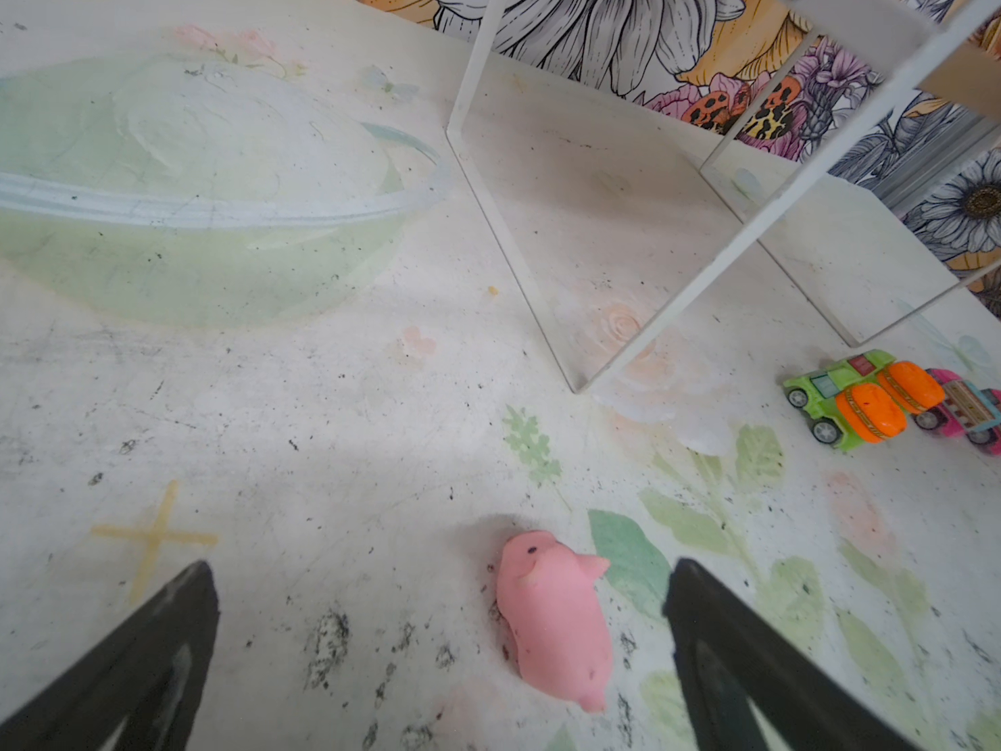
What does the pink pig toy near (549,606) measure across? 1.2 inches
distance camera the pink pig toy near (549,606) 5.5 inches
